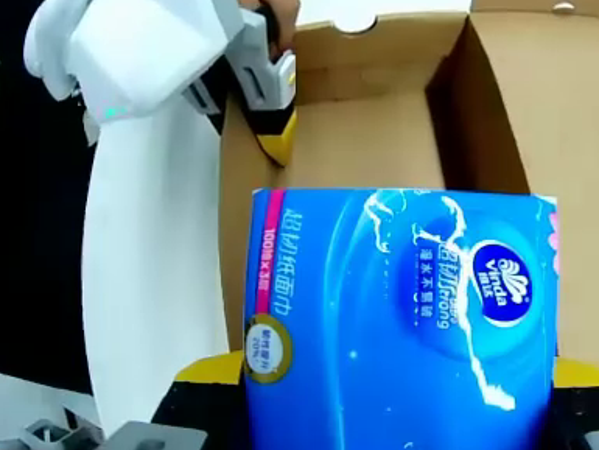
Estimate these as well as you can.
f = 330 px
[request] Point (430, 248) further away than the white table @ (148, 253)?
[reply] Nope
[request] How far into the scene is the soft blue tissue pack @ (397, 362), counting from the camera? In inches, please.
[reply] Depth: 2.6 inches.
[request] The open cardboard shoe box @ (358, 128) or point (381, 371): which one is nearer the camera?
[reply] Should be point (381, 371).
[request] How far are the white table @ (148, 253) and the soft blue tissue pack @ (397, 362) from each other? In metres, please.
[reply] Estimated: 0.269 metres.
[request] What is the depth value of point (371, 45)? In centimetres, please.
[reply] It's about 19.7 centimetres away.
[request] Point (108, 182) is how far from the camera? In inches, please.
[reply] It's 12.4 inches away.
